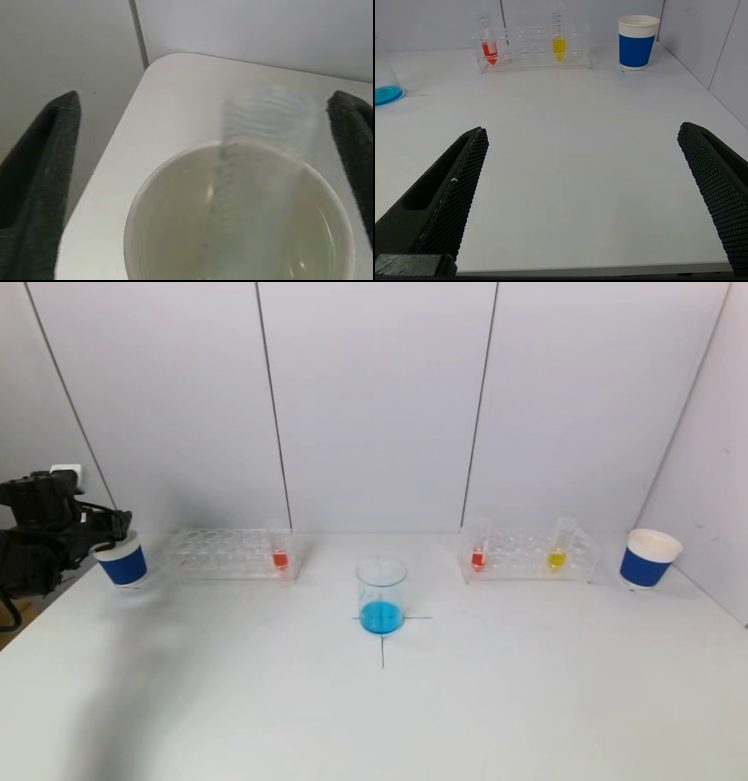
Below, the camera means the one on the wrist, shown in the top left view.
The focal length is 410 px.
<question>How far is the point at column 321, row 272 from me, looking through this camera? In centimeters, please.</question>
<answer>about 15 centimeters</answer>
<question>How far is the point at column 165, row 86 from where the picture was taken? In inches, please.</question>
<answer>about 13 inches</answer>
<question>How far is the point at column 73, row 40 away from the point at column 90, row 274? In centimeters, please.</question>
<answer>about 24 centimeters</answer>
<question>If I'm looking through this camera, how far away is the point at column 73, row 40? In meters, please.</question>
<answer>about 0.39 meters</answer>
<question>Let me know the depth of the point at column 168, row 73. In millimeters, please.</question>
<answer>about 325 millimeters</answer>
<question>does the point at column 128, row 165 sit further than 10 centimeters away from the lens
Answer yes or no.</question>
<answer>yes</answer>
